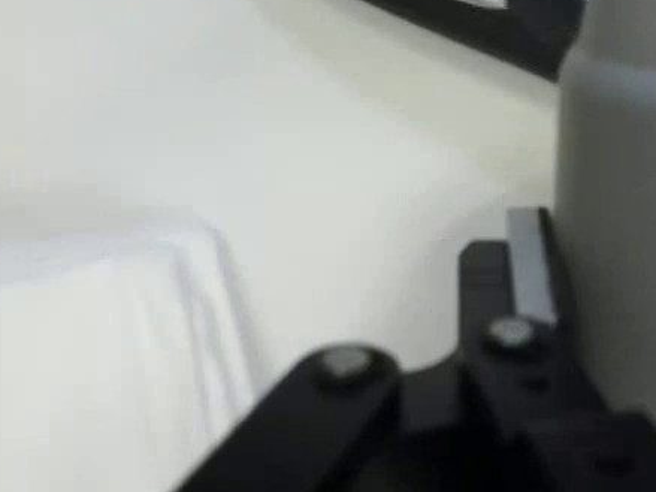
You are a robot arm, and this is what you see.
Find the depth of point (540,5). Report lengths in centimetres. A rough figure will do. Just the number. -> 27
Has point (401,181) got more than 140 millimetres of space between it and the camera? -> yes
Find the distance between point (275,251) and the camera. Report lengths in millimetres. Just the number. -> 314
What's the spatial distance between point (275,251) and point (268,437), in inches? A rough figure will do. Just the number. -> 8
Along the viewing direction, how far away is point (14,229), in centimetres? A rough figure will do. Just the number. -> 31
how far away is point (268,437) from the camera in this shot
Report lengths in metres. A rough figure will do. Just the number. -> 0.11
